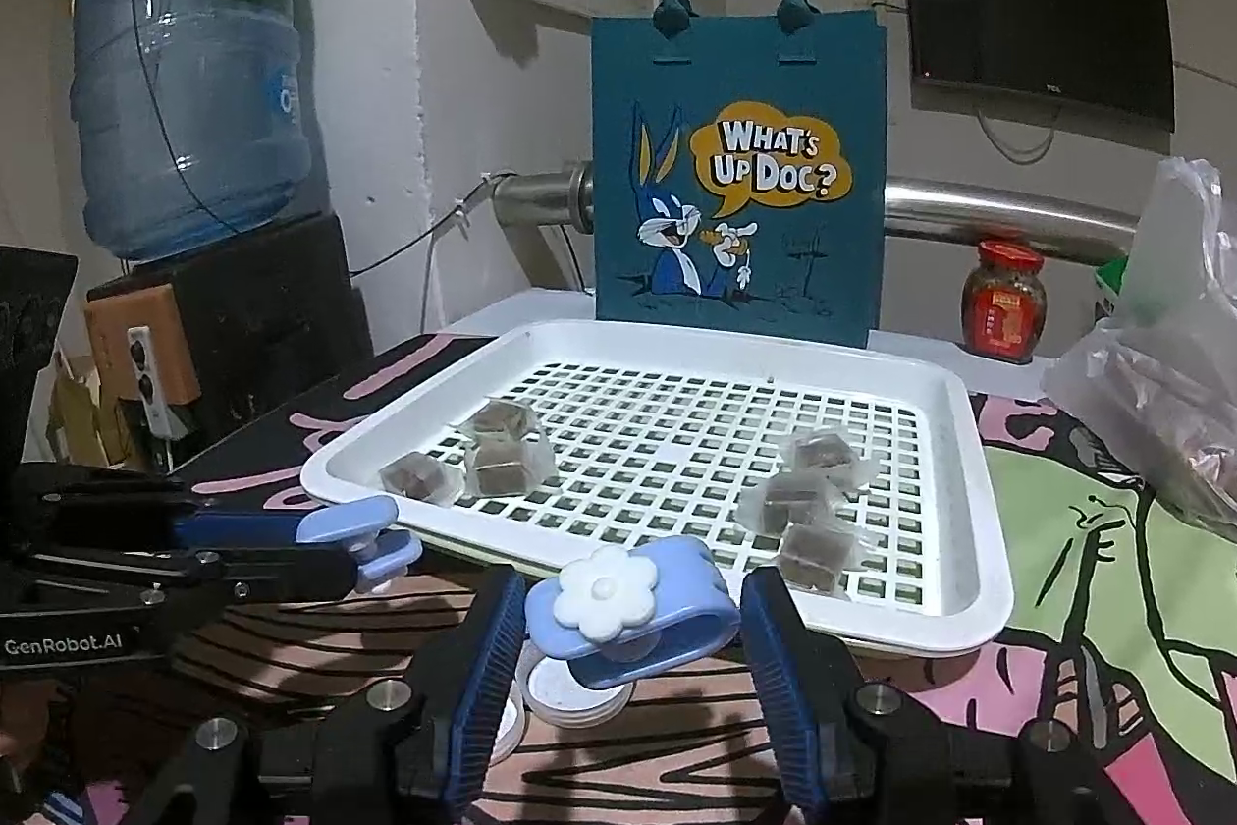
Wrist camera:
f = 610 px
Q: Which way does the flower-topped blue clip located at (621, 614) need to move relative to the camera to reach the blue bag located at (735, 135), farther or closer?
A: Farther.
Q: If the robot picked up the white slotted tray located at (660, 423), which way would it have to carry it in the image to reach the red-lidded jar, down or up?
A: Up.
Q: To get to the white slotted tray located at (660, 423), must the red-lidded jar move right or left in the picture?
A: Left.
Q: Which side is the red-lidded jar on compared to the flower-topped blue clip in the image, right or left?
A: Right.
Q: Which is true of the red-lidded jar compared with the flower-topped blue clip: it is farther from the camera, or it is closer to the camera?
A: Farther.
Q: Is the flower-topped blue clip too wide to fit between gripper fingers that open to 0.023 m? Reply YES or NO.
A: YES.
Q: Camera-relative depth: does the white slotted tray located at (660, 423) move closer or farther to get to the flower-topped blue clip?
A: Closer.
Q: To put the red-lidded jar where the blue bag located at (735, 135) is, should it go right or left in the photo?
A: Left.
